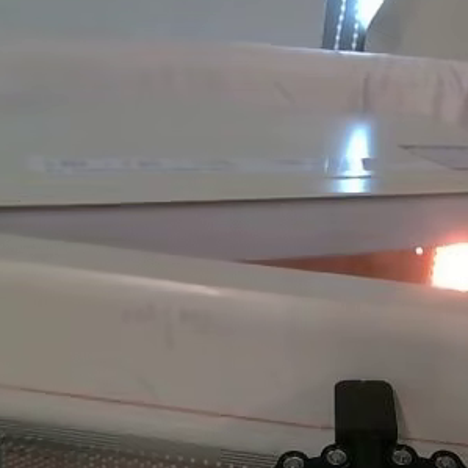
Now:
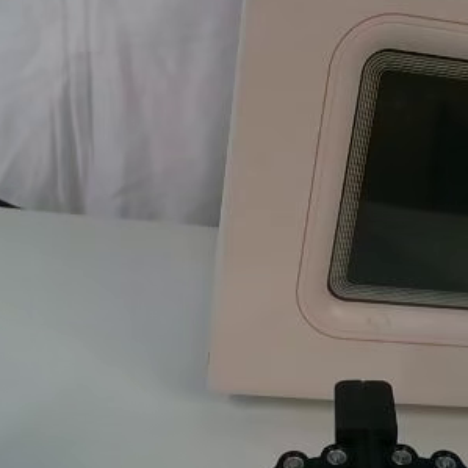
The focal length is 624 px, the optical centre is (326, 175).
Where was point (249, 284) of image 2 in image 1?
out of view
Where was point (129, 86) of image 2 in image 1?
out of view
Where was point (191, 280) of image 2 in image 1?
out of view
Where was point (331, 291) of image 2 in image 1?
out of view
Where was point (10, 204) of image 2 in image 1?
out of view
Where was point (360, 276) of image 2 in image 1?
out of view
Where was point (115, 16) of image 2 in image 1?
out of view
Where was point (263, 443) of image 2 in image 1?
out of view
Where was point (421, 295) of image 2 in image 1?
out of view
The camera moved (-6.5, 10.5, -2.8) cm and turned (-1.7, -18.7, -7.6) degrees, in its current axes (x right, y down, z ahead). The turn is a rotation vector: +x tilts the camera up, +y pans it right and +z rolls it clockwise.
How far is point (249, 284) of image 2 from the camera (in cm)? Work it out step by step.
In image 1: out of view, so can't triangulate
Depth by eye ≈ 29.8 cm
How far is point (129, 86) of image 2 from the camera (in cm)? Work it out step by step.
In image 1: out of view, so can't triangulate
Depth by eye ≈ 58.1 cm
